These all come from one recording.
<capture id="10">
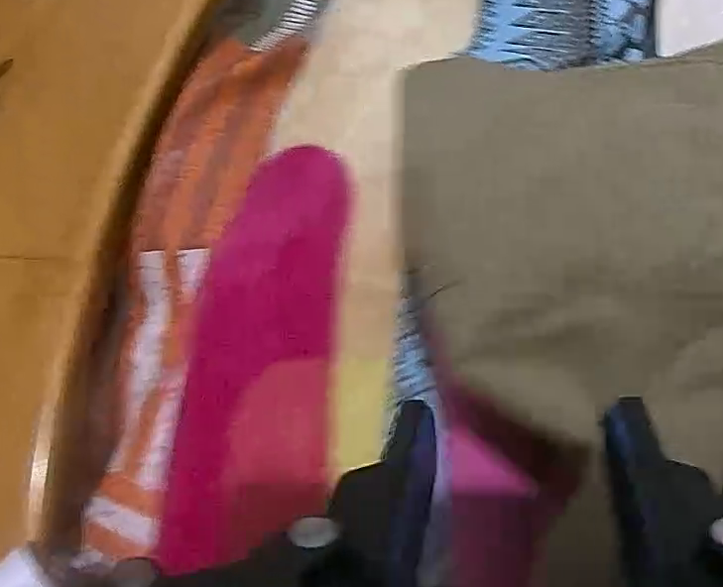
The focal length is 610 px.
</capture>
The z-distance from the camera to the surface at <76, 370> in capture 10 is 9.0 in.
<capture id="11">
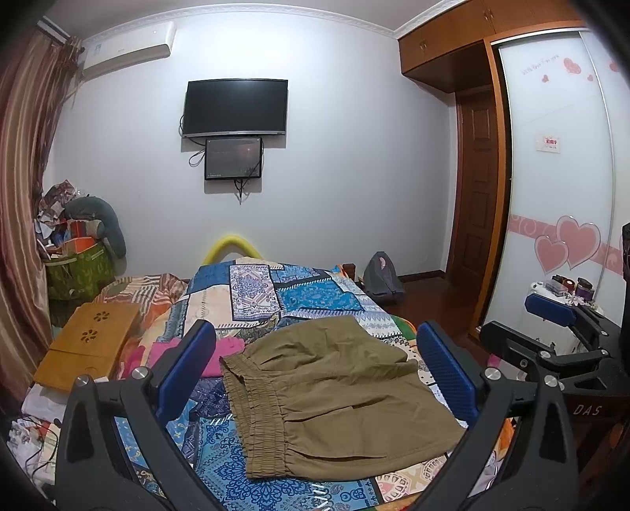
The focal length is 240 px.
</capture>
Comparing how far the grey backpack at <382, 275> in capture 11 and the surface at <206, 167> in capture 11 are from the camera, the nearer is the surface at <206, 167> in capture 11.
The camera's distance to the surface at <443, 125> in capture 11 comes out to 78.7 in.
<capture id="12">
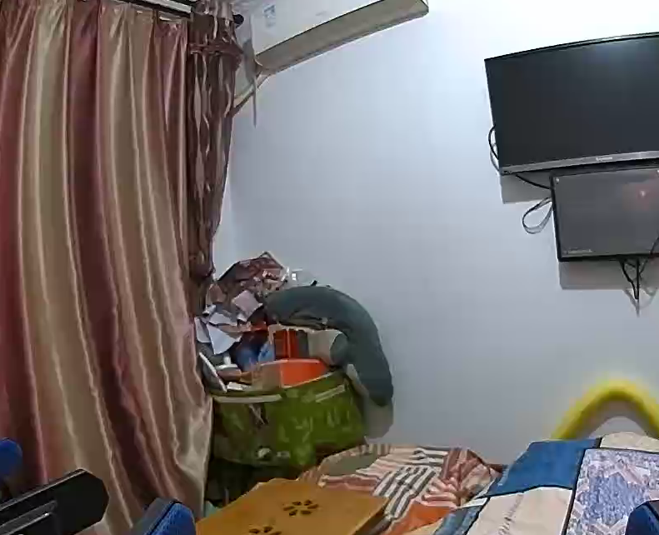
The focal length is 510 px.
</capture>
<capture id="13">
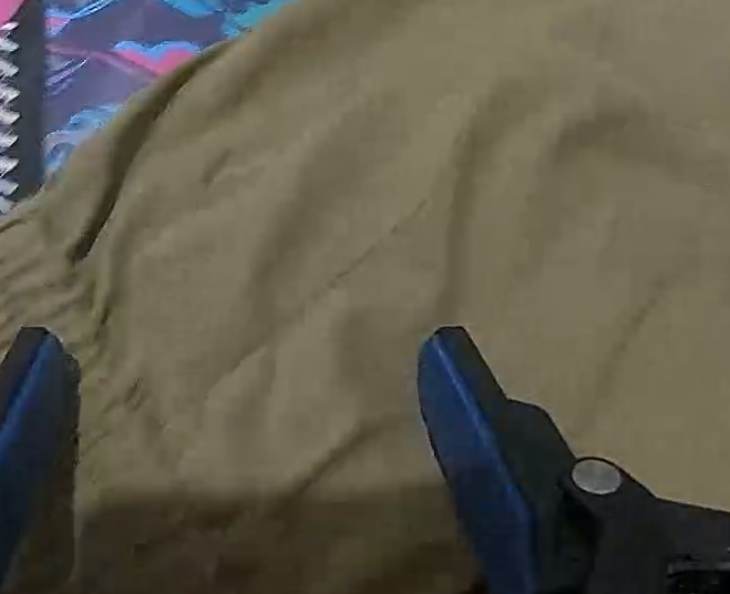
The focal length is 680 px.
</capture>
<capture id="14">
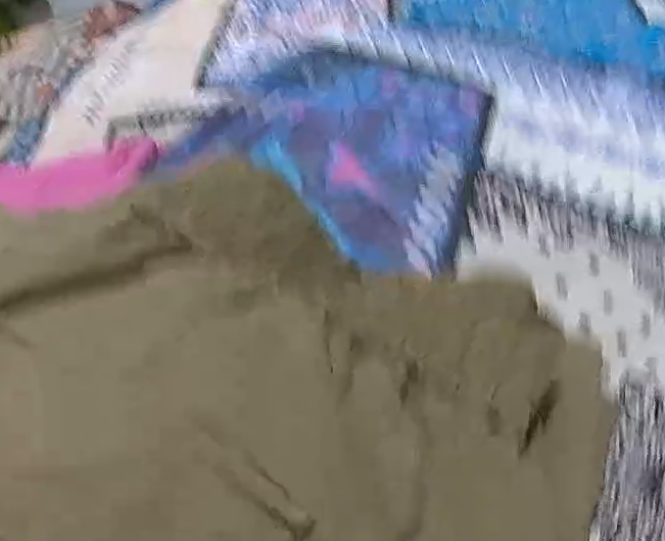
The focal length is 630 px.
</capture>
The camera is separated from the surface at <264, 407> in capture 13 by 4.8 in.
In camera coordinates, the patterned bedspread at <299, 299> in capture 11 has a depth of 31.7 in.
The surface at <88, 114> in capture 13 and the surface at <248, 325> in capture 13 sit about 4.4 in from each other.
